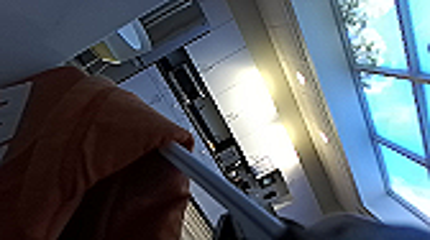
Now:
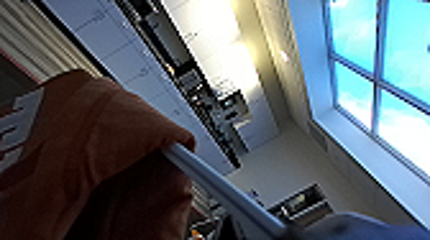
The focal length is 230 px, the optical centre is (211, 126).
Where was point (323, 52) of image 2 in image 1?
[365, 133]
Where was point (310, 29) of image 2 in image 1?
[348, 112]
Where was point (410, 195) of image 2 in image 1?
out of view
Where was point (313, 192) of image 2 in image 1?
out of view
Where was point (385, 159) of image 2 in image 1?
out of view
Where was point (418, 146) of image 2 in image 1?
out of view
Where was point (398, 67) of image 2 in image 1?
out of view
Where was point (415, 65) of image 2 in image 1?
out of view
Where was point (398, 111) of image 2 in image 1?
out of view
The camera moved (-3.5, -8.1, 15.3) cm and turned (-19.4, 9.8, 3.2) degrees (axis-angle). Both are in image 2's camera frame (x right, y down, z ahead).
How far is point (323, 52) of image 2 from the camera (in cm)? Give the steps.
In image 1: (365, 133)
Lens distortion: small
Without the rotation = (365, 133) rotated by (19.4, -9.8, -3.2) degrees = (317, 48)
Parallax in x = 317 − 323 = -6 px, too small to triangulate
Estimated depth ≈ 407.9 cm
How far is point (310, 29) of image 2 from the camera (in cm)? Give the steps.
In image 1: (348, 112)
Lens distortion: small
Without the rotation = (348, 112) rotated by (19.4, -9.8, -3.2) degrees = (305, 27)
Parallax in x = 305 − 310 = -5 px, too small to triangulate
Estimated depth ≈ 379.4 cm
